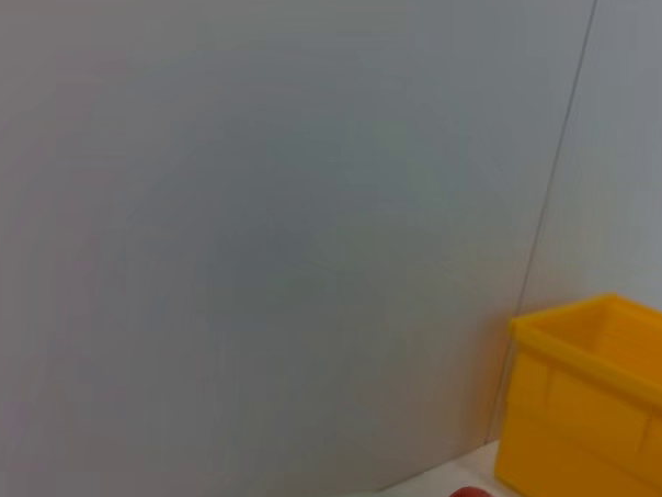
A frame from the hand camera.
Report the point-to-point distance between the surface at (55,252) and the surface at (459,199). Say it as you would aloud.
Answer: two hundred thirty-one millimetres
The surface at (184,286) is it farther from camera than the surface at (55,252)? Return a boolean.
Answer: true
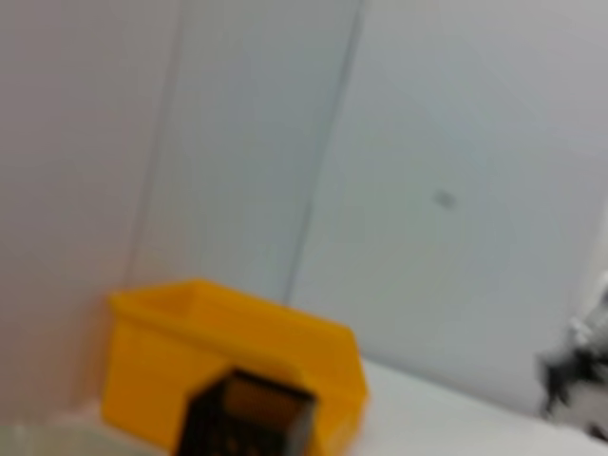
Report the point-to-point distance between the bin near (237,357) and the surface at (17,87). Say it as you would aloud.
Answer: two hundred fifty millimetres
The surface at (17,87) is it farther from camera than the surface at (24,381)? Return a boolean.
Answer: false
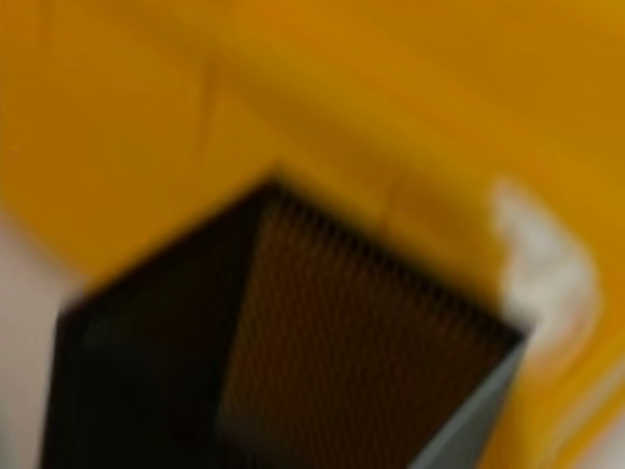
Report the point-to-point distance between the surface at (272,67) and the surface at (609,318). Say it as you would aloud.
Answer: one hundred fifty-seven millimetres
The surface at (272,67) is it farther from camera than the surface at (383,253)? Return a boolean.
Answer: true
